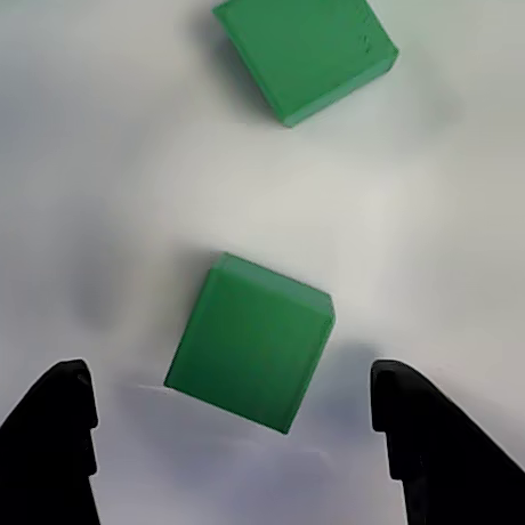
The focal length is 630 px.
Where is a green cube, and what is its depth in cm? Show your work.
Position in the image: (258, 330)
Opposite edges: (190, 316), (314, 367)
Apparent size = sqrt((314 - 190)^2 + (367 - 316)^2) = 134 px
Real size ≈ 2.0 cm
Depth = focal length * real size / apparent size = 630 * 2.0 / 134 = 9.4 cm
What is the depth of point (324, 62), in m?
0.10
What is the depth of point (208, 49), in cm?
11.4
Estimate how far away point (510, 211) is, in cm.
11.5
